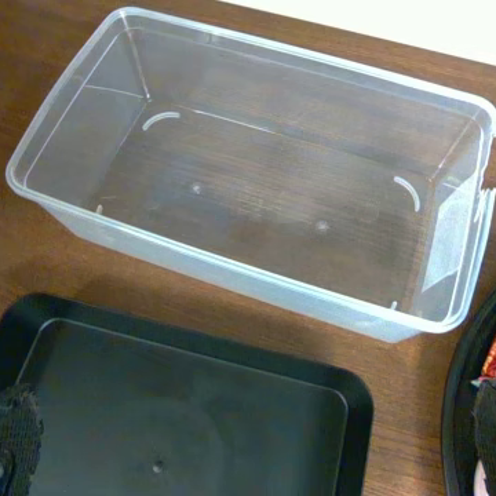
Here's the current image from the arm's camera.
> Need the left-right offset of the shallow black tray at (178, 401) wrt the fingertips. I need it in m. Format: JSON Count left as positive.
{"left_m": 0.061}
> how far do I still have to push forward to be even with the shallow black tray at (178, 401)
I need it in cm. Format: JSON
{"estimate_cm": 17.8}
